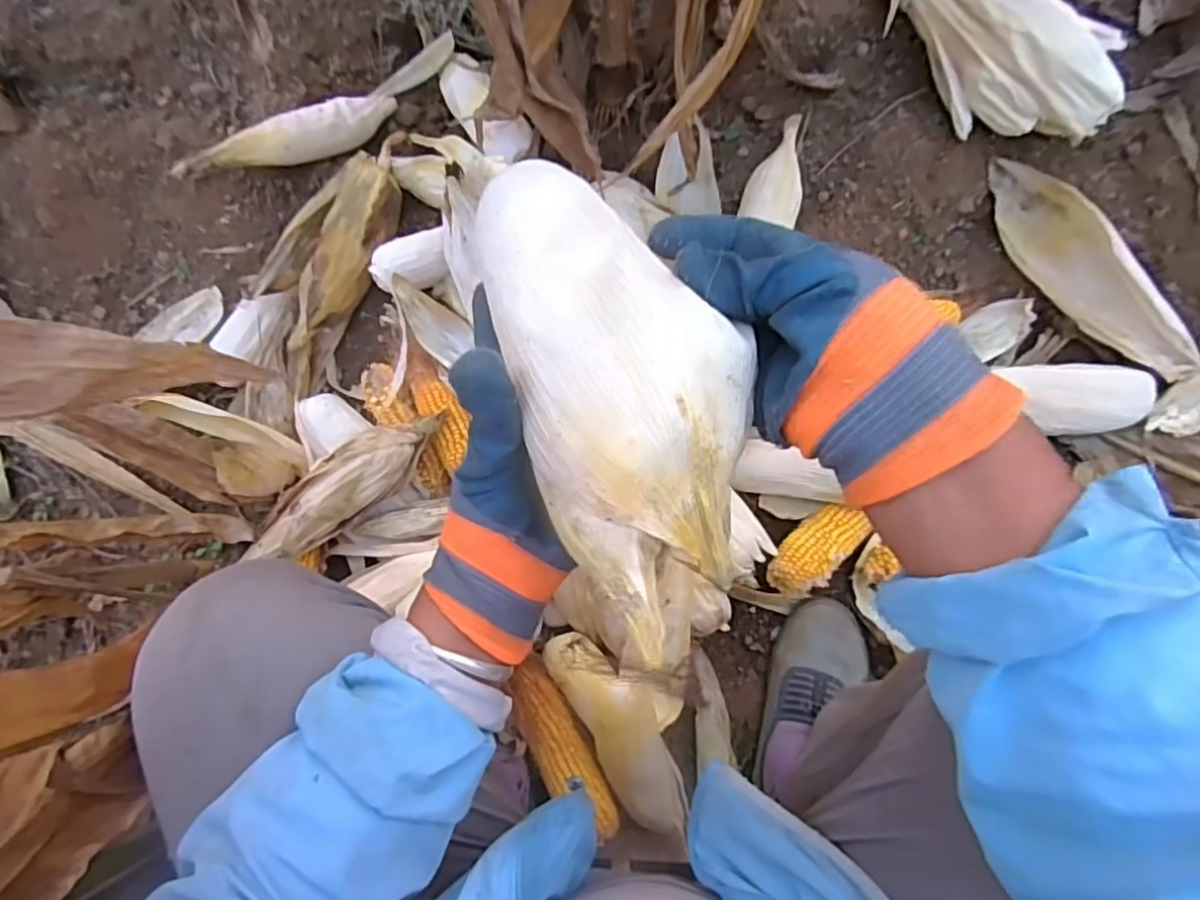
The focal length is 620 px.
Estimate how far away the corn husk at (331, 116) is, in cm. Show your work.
Endpoints: (173, 176), (455, 41)
Actual size ≈ 35.6 cm
Apparent size = √((455 − 173)² + (176 − 41)²) = 313 px
Depth = focal length × actual size ÷ apparent size = 620 × 35.6 ÷ 313 = 70.5 cm
